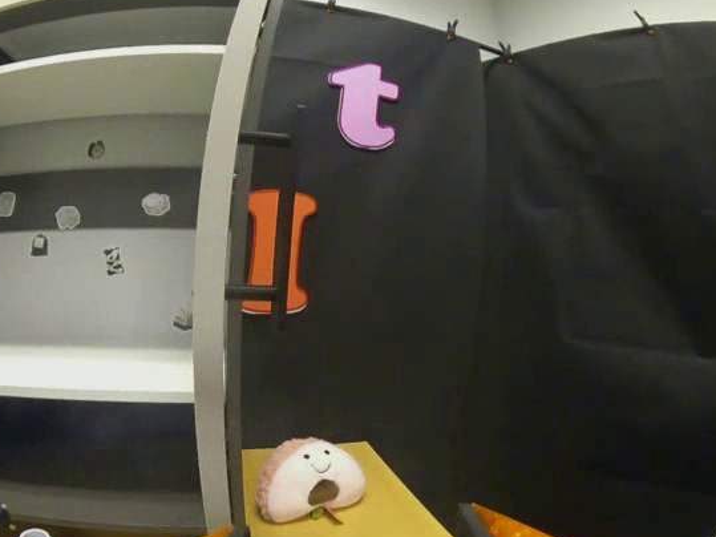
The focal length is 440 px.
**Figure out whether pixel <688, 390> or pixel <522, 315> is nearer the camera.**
Pixel <688, 390>

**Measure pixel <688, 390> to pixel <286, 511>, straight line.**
88.2 centimetres

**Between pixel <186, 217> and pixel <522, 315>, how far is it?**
85.9 centimetres

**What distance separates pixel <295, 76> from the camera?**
100.6 centimetres

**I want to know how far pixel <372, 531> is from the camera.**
70.7 centimetres

